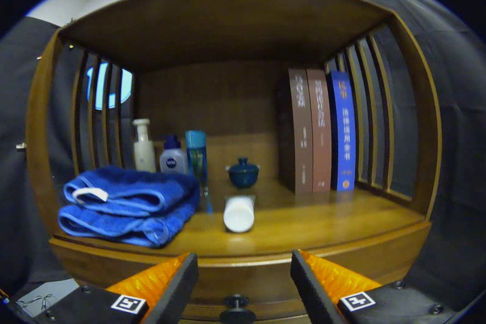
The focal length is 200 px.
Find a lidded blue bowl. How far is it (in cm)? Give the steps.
Position in the image: (243, 174)
Edges: (231, 184), (255, 164)
Apparent size = sqrt((255 - 231)**2 + (184 - 164)**2) = 31 px
True size ~ 6.7 cm
Distance from the camera = focal length * true size / apparent size = 200 * 6.7 / 31 = 43.2 cm
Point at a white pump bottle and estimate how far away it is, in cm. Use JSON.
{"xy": [144, 146], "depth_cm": 37.5}
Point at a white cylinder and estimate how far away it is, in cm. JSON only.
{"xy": [239, 213], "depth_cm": 22.6}
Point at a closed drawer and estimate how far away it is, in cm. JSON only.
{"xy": [252, 289], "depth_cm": 16.5}
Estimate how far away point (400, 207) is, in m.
0.233
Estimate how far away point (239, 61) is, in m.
0.462
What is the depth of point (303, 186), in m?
0.361
